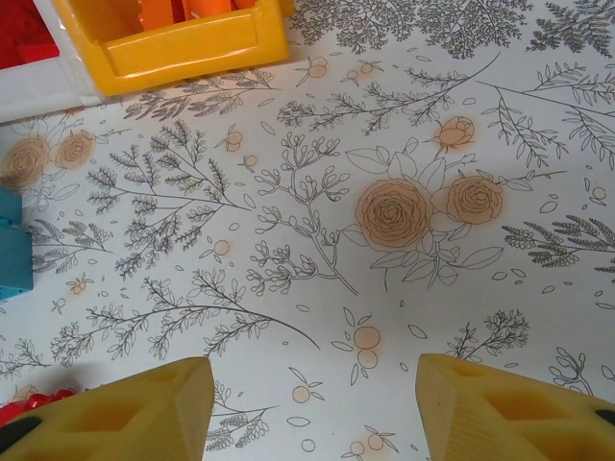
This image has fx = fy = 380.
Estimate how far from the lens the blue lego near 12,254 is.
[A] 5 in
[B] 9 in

[B] 9 in

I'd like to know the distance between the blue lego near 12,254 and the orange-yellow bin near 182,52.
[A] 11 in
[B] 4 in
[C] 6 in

[C] 6 in

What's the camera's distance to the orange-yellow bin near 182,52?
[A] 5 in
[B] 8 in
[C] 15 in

[B] 8 in

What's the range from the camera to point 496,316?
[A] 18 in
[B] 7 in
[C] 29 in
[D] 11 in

[B] 7 in

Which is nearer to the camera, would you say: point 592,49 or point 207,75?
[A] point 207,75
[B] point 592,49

[B] point 592,49

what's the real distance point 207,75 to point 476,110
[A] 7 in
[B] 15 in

[A] 7 in

